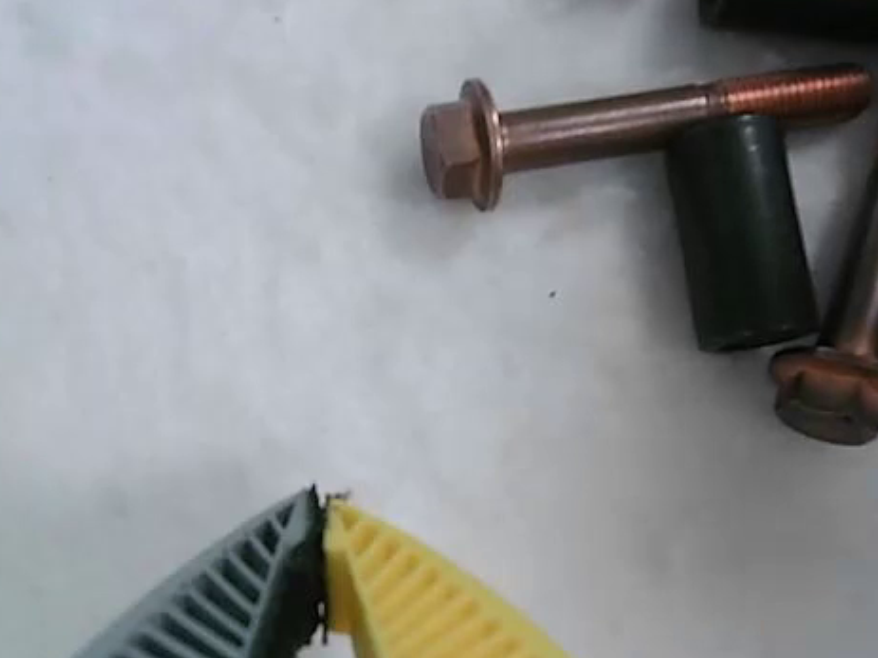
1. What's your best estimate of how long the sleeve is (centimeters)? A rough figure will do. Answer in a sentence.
A ruler laid along the sleeve would read about 4 centimeters.
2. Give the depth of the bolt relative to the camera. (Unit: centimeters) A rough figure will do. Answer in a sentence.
From the look of it, the bolt is 15 centimeters from the camera.
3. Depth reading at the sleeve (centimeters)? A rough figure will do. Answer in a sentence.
In camera coordinates, the sleeve has a depth of 15 centimeters.
